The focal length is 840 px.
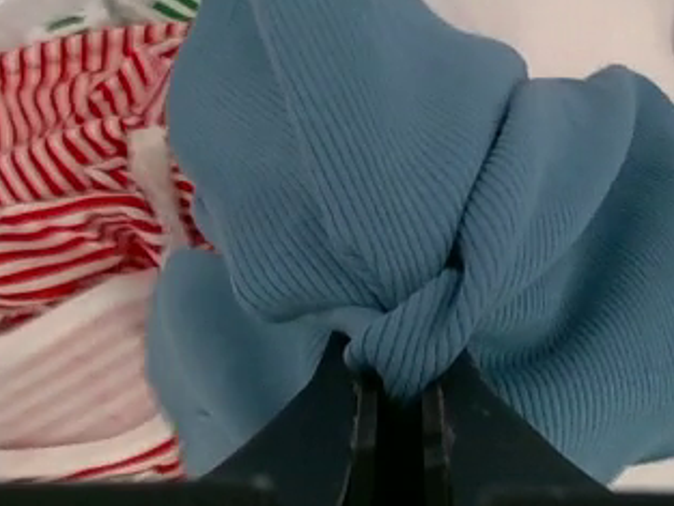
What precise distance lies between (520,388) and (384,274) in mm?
35

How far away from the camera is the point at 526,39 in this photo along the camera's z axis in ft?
1.64

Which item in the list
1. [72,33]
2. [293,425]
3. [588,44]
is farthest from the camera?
[588,44]

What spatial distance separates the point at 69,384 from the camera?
371 mm

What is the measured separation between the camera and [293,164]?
13.6cm

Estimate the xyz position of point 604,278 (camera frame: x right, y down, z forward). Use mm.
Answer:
(50, 5, 152)

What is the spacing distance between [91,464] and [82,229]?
0.10 metres

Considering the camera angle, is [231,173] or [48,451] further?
[48,451]

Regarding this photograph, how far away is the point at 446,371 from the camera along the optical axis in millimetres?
111

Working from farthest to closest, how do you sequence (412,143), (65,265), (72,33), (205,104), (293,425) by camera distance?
(72,33)
(65,265)
(205,104)
(412,143)
(293,425)

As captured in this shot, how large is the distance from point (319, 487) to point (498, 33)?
46.3cm

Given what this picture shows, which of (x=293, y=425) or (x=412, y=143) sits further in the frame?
(x=412, y=143)

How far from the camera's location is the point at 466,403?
3.88 inches

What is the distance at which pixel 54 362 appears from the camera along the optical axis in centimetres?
37.0

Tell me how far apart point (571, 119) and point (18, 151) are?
1.017 feet

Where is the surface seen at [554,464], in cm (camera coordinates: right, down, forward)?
(2.1, 2.0, 7.9)

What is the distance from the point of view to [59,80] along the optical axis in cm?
40.5

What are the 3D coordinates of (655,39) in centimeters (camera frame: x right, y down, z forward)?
(19.6, -13.1, 49.4)

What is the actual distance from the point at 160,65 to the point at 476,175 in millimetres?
289

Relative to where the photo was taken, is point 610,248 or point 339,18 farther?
point 610,248

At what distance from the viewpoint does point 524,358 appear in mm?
143

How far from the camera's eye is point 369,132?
0.13 meters
